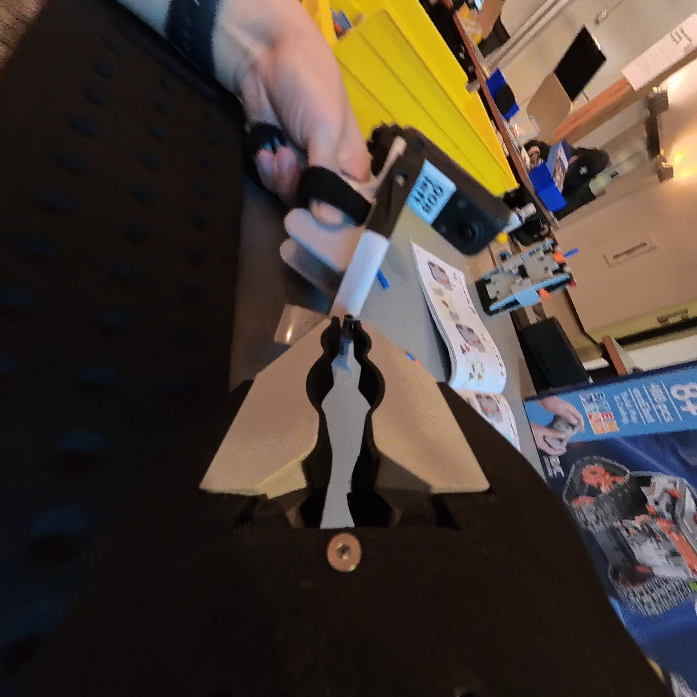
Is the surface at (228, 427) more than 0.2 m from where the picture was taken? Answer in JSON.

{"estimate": false}

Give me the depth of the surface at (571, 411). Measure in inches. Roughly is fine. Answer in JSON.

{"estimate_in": 15}

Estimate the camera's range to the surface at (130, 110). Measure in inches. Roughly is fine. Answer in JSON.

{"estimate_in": 6}

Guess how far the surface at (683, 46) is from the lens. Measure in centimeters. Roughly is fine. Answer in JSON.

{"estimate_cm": 219}

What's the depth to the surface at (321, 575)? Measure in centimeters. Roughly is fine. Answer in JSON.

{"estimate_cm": 5}

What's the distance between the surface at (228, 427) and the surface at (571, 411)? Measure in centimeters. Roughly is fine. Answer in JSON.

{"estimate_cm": 44}

